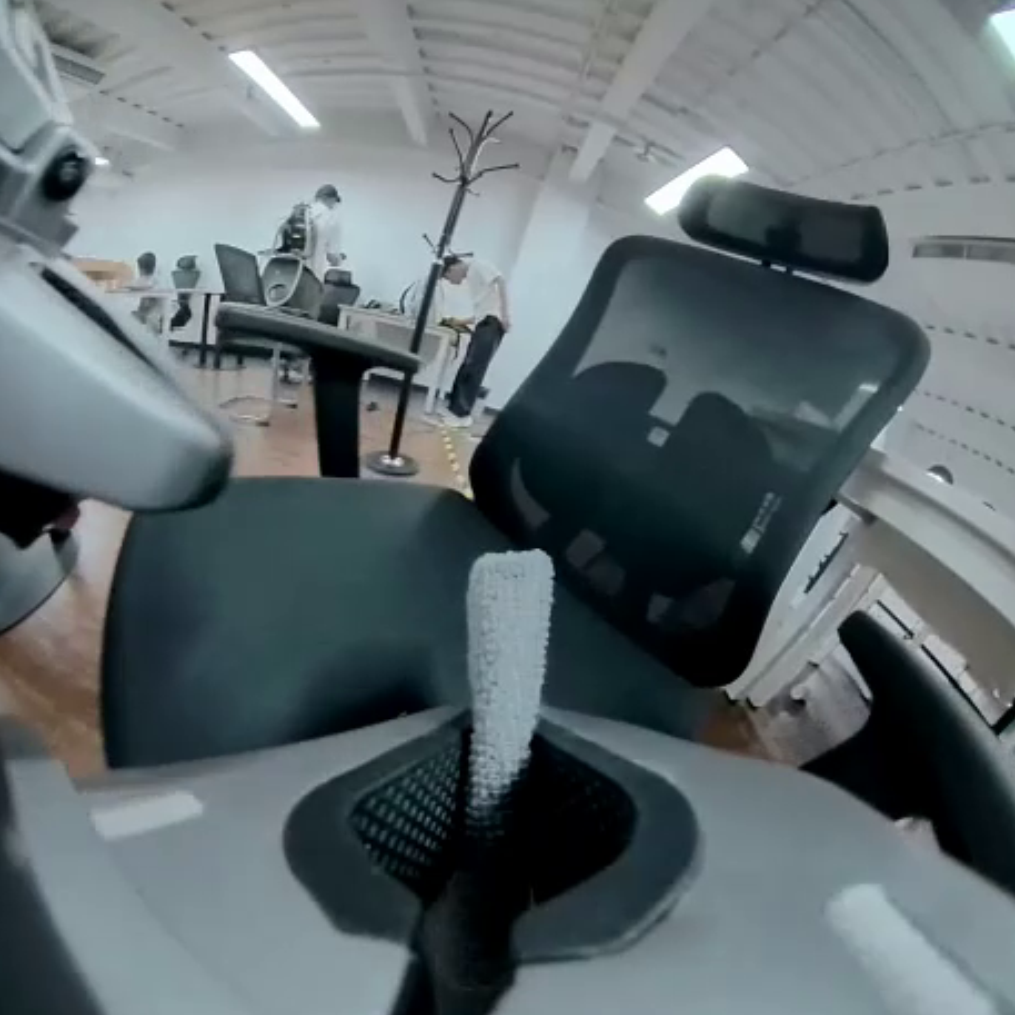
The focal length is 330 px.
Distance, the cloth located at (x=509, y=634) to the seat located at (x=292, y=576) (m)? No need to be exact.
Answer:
About 0.23 m apart.
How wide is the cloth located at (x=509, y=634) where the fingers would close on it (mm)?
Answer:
I'd estimate 20 mm.
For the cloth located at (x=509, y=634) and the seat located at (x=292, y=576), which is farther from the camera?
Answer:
The seat is more distant.
